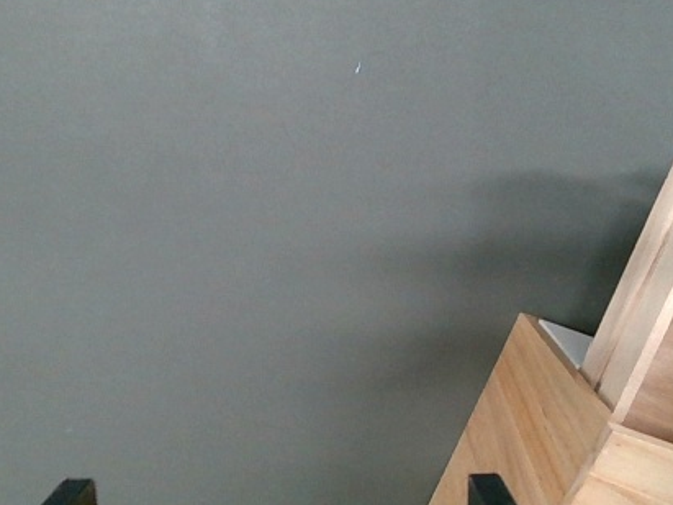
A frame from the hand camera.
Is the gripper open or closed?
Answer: It is open.
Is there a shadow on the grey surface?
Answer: Yes, there is a dark, soft shadow beside the wooden structure.
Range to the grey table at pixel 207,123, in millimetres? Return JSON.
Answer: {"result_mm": 536}
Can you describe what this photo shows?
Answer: A plain grey surface fills most of the view, with a soft shadow toward the right. Part of a light wooden structure, made of several panels, comes in at the lower right corner. Two dark gripper tips show at the bottom edge.
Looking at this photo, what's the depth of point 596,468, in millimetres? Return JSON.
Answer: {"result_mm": 367}
